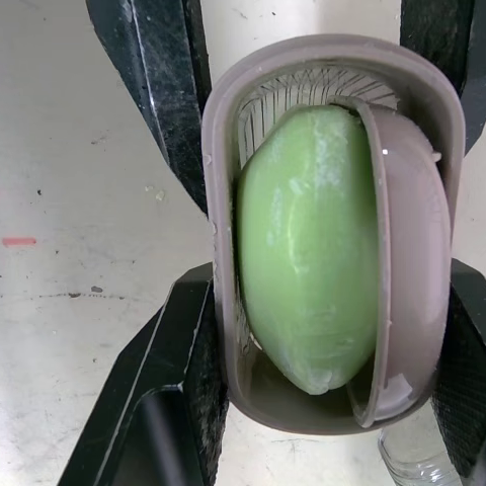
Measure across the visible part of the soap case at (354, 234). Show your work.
True span ≈ 3.6 cm
Endpoints: (214, 234), (451, 234)
Span in pixels = 451 − 214 = 237 px
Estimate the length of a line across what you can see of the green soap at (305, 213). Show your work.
True span ≈ 4.6 cm
Endpoints: (301, 108), (313, 394)
Span in pixels = √((313 − 301)² + (394 − 108)²) = 286 px
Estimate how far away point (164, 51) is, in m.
0.062
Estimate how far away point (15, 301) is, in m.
0.147
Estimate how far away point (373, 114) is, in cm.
5.8
